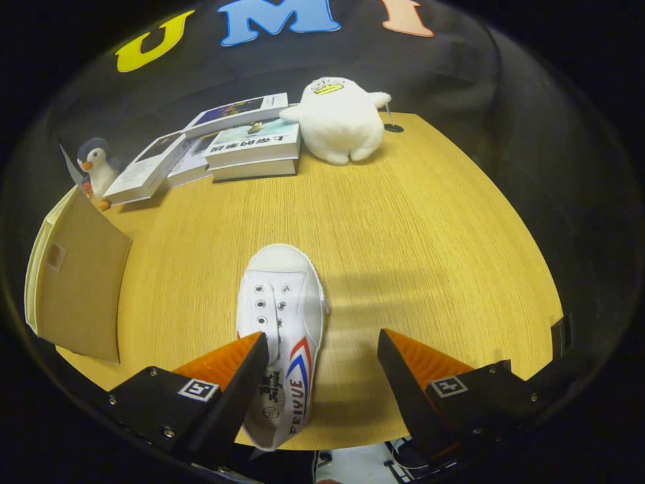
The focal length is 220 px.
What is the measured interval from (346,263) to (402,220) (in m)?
0.109

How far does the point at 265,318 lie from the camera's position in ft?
0.573

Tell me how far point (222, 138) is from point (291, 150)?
16.0 centimetres

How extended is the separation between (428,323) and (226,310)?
0.238 metres

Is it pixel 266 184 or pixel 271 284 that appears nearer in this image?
pixel 271 284

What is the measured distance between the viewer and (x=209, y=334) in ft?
0.720

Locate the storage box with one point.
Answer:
[77,275]

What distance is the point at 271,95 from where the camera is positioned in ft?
1.465

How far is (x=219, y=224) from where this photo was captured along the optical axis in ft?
1.031

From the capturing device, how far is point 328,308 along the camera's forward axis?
0.230 meters

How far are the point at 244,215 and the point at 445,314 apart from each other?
1.036 ft

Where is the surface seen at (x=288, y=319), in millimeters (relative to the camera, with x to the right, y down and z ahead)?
(-29, 75, 174)

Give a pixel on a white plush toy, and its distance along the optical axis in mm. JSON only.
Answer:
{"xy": [339, 121], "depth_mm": 303}

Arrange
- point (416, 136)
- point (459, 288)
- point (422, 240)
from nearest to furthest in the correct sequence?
point (459, 288) → point (422, 240) → point (416, 136)

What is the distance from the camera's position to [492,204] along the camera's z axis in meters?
0.301

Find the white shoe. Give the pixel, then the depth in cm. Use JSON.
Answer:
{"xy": [282, 323], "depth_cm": 17.3}

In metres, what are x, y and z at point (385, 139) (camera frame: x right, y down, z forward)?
(0.138, -0.260, 0.424)

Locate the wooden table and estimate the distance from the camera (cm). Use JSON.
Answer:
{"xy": [423, 222], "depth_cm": 28.8}

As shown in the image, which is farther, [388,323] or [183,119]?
[183,119]

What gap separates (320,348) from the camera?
8.14 inches

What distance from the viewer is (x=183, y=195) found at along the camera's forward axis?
367 millimetres

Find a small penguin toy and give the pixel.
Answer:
(95, 165)
